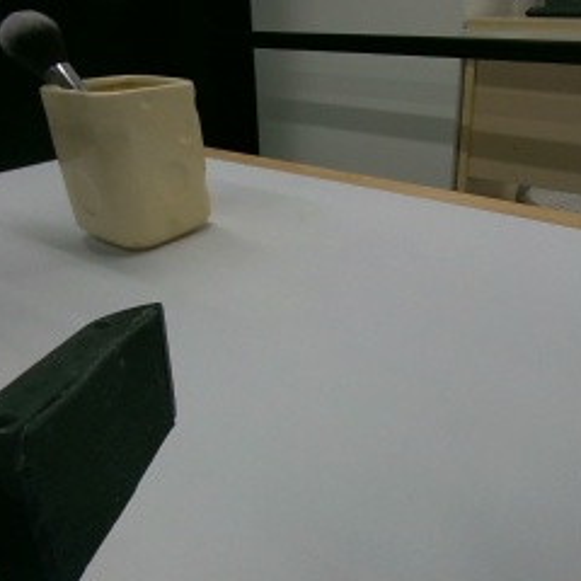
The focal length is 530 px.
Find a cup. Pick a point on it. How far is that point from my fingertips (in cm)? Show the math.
Where the fingertips would meet: at (408, 320), depth ≈ 11.2 cm
Cup: at (131, 156), depth ≈ 34.6 cm
Forward = object depth − fingertip depth = 34.6 − 11.2 = 23.4 cm
Right of the fingertips ≈ -16.4 cm
Down from the fingertips ≈ -9.5 cm
Distance = √(forward² + right² + down²) = √(23.4² + (-16.4)² + (-9.5)²) = 30.1 cm
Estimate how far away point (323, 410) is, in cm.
23.0
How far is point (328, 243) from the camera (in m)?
0.393
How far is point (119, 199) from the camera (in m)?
0.356
